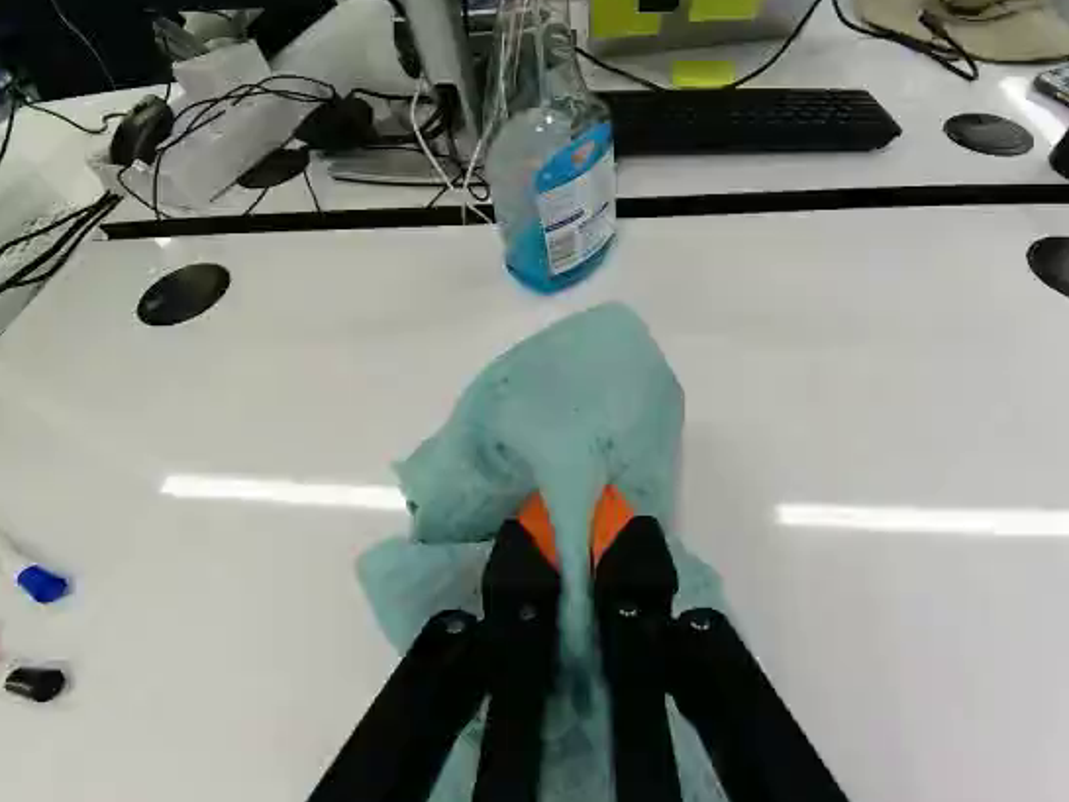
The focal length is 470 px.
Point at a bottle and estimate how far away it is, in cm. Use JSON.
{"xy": [548, 130], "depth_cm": 33.1}
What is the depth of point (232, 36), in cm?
53.5
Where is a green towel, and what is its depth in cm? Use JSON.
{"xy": [575, 414], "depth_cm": 15.0}
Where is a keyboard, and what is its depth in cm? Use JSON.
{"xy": [705, 120], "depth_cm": 50.2}
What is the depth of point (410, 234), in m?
0.484
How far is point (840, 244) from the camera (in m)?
0.427
